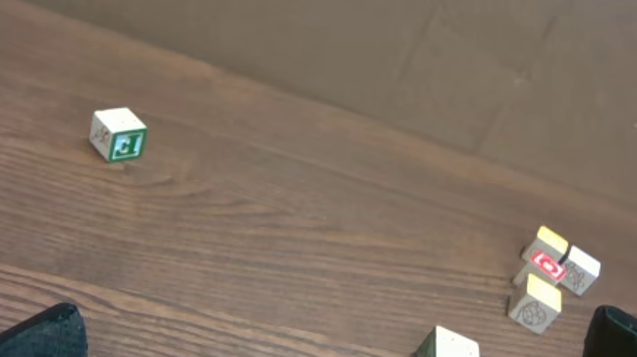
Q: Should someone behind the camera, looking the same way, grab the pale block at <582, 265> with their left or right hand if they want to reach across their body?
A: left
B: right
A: A
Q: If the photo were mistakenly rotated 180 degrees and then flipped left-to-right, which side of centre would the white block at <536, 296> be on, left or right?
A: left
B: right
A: B
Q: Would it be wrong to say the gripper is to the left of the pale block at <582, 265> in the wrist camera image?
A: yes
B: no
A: B
